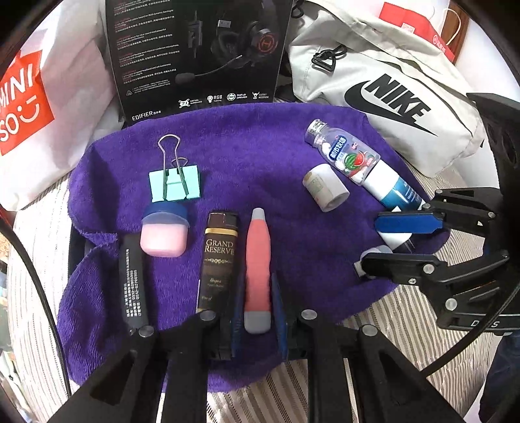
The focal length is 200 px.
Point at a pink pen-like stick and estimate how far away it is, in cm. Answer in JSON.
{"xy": [257, 309], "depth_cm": 10.9}
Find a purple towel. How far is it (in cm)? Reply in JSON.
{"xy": [250, 152], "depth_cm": 19.0}
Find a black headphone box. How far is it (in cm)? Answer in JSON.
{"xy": [228, 56], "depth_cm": 17.0}
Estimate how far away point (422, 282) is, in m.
0.078
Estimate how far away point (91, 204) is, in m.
0.118
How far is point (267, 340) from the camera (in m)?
0.107
